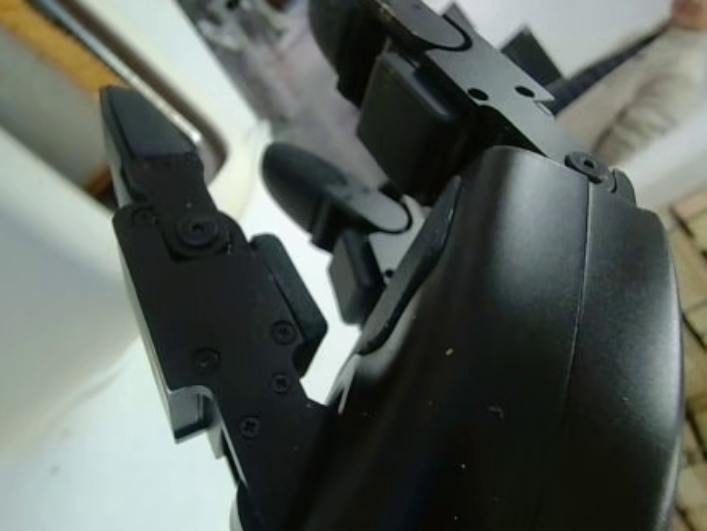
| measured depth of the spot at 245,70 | 97 in. |
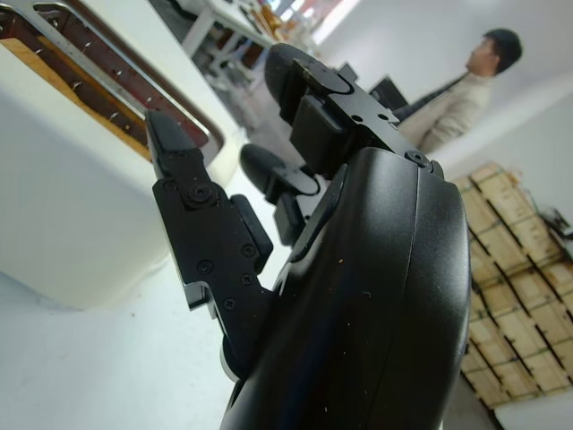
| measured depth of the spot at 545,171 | 89 in. |
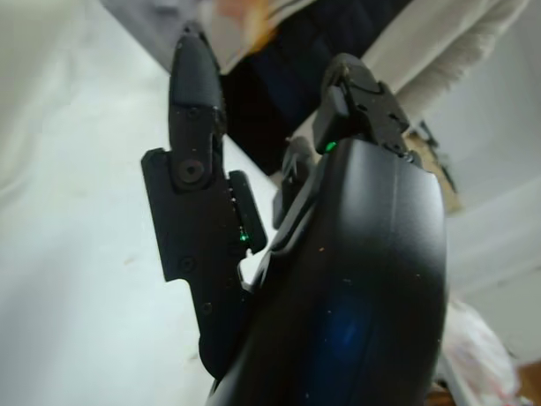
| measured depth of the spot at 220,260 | 3 in. |
